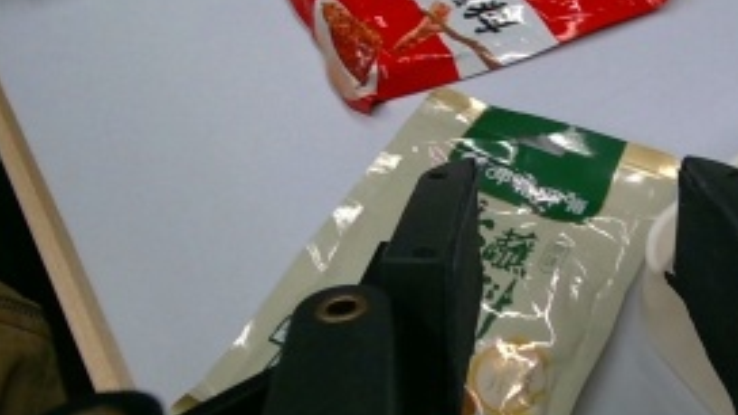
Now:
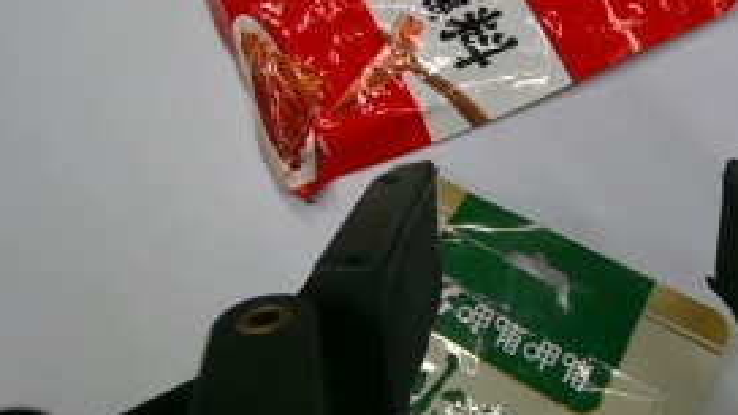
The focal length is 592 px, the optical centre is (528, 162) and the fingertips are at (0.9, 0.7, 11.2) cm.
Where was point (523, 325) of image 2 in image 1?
[534, 179]
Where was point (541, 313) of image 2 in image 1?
[545, 170]
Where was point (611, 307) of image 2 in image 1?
[597, 162]
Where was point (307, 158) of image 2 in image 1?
[372, 78]
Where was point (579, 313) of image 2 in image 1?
[573, 168]
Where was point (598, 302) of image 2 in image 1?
[586, 160]
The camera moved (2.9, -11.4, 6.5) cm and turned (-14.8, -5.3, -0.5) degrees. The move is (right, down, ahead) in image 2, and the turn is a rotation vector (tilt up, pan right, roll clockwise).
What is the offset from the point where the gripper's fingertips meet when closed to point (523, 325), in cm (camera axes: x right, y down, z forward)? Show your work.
Same point in image 1: (534, 179)
Lens distortion: small
Without the rotation = (534, 179) rotated by (14.8, 5.3, 0.5) degrees = (591, 23)
Shift in y = 23 - 325 = -302 px
Pixels from centre = 23 - 162 = -139 px
Depth = (focal length * move down - pixels from centre * move ahead) / shift = (592 * (-11.4) - (-139) * 6.5) / (-302) = (-6748.8 - (-903.5)) / (-302) = -5845.3 / (-302) = 19.4 cm
Right of the camera = (x - centre x) * depth / focal length = (523 - 528) * 19.4 / 592 = -0.2 cm
Down from the camera = (y - centre y) * depth / focal length = (325 - 162) * 19.4 / 592 = 5.3 cm
From the fingertips = (right, down, depth) - fingertips = (-0.2, 5.3, 19.4) - (0.9, 0.7, 11.2) = (-1.1, 4.6, 8.2) cm
Between the fingers? no
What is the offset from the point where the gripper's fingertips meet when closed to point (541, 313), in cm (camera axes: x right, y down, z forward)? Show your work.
Same point in image 1: (545, 170)
Lens distortion: small
Without the rotation = (545, 170) rotated by (14.8, 5.3, 0.5) degrees = (602, 14)
Shift in y = 14 - 313 = -299 px
Pixels from centre = 14 - 162 = -148 px
Depth = (focal length * move down - pixels from centre * move ahead) / shift = (592 * (-11.4) - (-148) * 6.5) / (-299) = (-6748.8 - (-962)) / (-299) = -5786.8 / (-299) = 19.4 cm
Right of the camera = (x - centre x) * depth / focal length = (541 - 528) * 19.4 / 592 = 0.4 cm
Down from the camera = (y - centre y) * depth / focal length = (313 - 162) * 19.4 / 592 = 4.9 cm
From the fingertips = (right, down, depth) - fingertips = (0.4, 4.9, 19.4) - (0.9, 0.7, 11.2) = (-0.5, 4.2, 8.2) cm
Between the fingers? no
